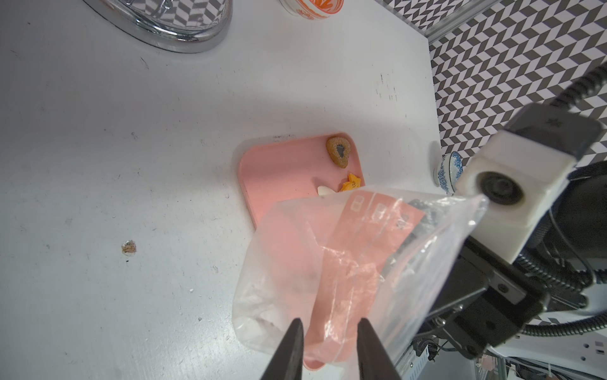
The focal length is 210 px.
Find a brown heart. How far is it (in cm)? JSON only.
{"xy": [339, 154], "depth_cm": 37.7}
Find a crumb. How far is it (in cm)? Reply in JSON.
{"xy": [129, 247], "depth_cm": 19.8}
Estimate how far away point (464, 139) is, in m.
0.690
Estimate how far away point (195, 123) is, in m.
0.241
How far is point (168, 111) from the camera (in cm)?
22.5
